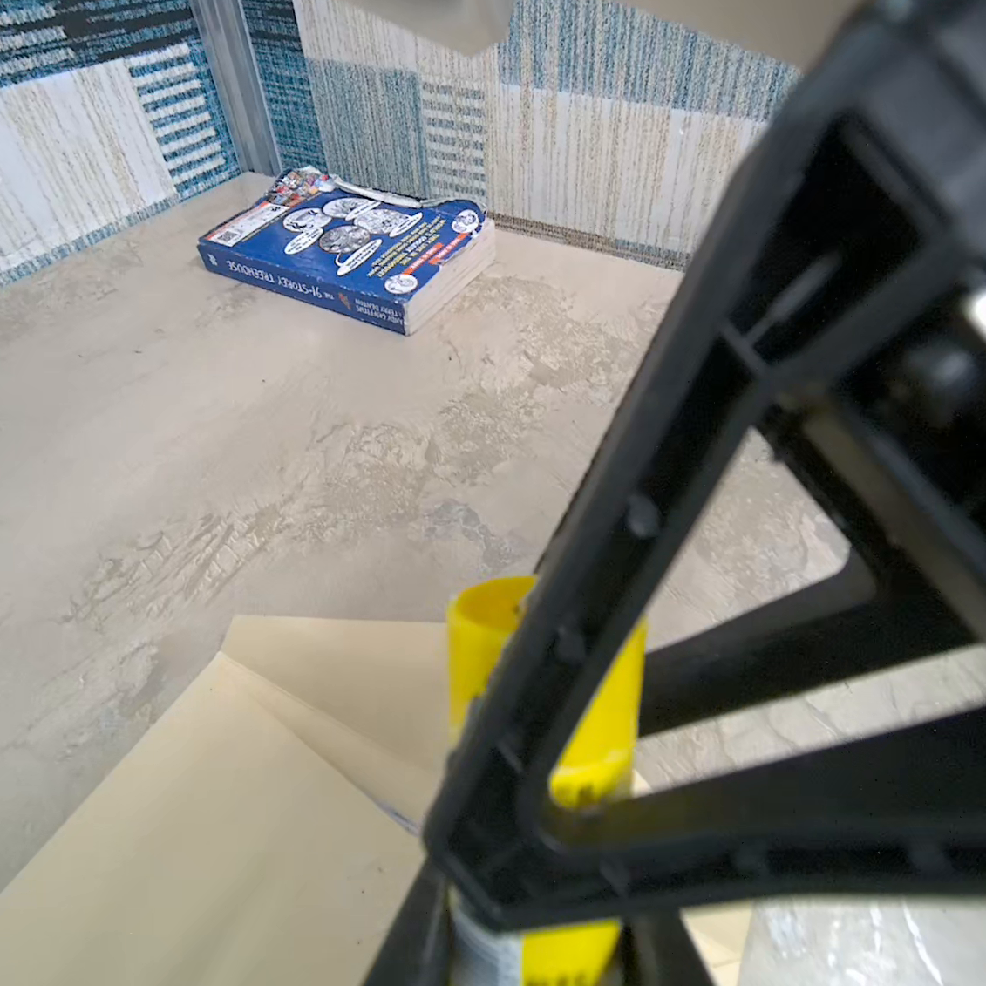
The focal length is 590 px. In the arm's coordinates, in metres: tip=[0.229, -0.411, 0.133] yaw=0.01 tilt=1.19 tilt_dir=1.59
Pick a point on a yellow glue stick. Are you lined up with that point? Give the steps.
Yellow glue stick: at (547, 967)
Where the gripper would land, going straight down: (537, 913)
Error right in the picture ≈ 0.001 m
Error up in the picture ≈ -0.020 m
Picture right, in the arm's axes = (cos(yaw), sin(yaw)) = (cos(0.01), sin(0.01)) = (1.000, 0.010)
Picture up, in the arm's axes = (-sin(yaw), cos(yaw)) = (-0.010, 1.000)
Move = error right × picture right + error up × picture up = 0.001 × (1.000, 0.010) + (-0.020) × (-0.010, 1.000) = (0.001, -0.020) m
New position = tip + move = (0.229, -0.411) + (0.001, -0.020) = (0.230, -0.431) m
Length of the move = √(0.001² + (-0.020)²) = 0.02002 m
Lined up (within 0.02 m)? 0.02002 ≥ 0.02, so no
